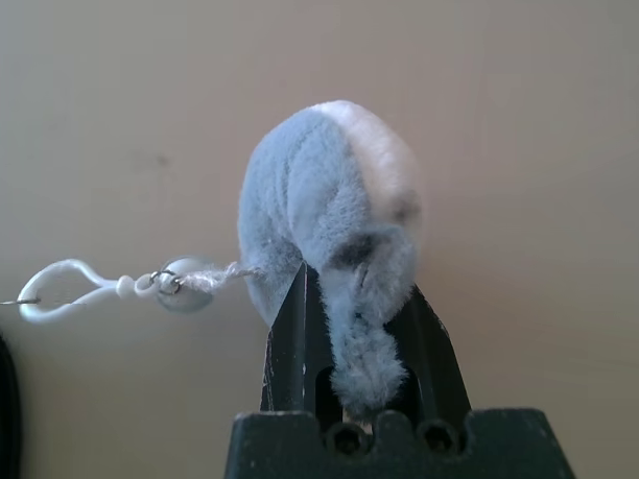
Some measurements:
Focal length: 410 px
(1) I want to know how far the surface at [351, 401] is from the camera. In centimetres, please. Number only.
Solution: 7.9
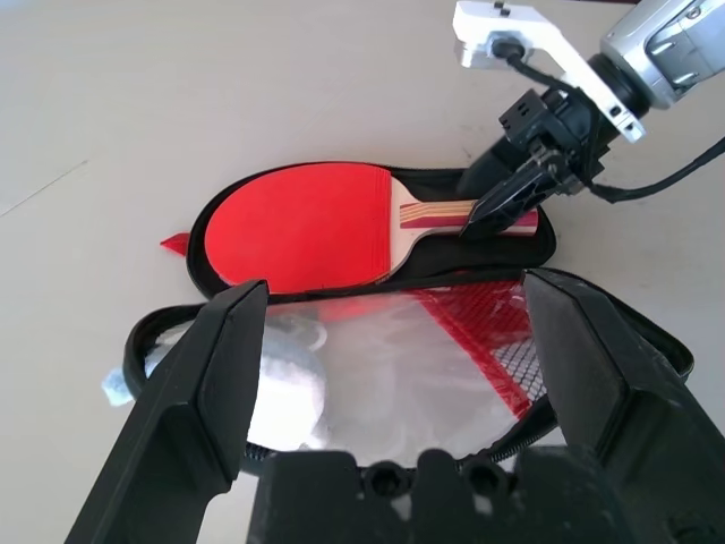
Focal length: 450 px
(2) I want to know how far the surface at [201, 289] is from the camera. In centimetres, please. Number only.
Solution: 33.0
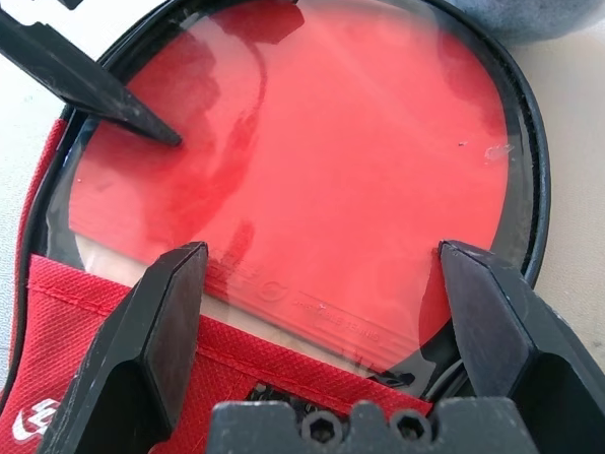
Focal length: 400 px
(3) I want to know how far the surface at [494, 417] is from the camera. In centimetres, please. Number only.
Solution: 6.1
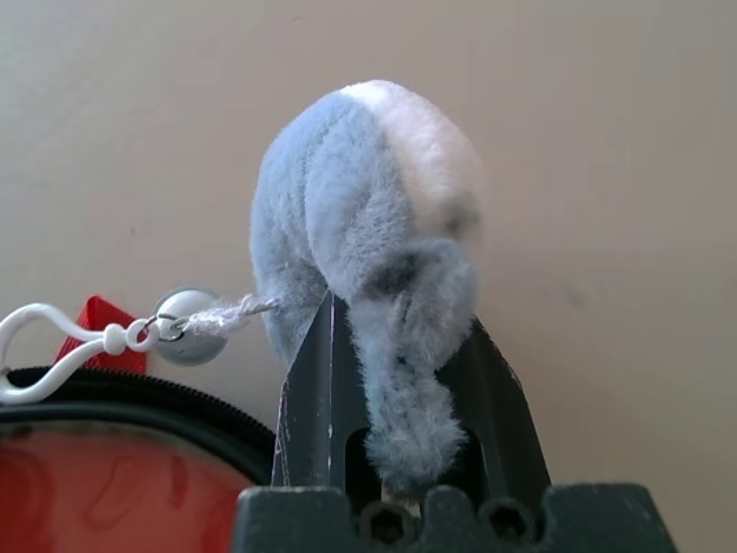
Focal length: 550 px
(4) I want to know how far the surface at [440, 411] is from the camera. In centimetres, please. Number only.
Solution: 8.4
